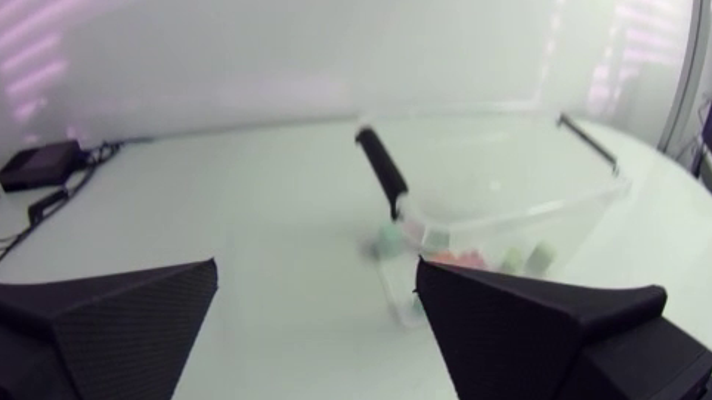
[request] From this vantage point, how far off is the container at [507, 198]? Report lengths in meters. Just the number.
[reply] 0.523
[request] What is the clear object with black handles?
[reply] A transparent plastic bin.
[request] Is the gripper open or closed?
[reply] The gripper is open.
[request] Judging from the image, how far is the container at [507, 198] from the point at [42, 176]? Report lengths in meters. Just the number.
[reply] 0.940
[request] Depth difference? the point at [269, 140] vs. the point at [406, 316]. Report lengths in meters. Just the number.
[reply] 0.292
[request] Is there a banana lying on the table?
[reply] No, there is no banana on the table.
[request] Depth estimate for the point at [310, 92], please. Report lengths in meters. Just the number.
[reply] 0.688
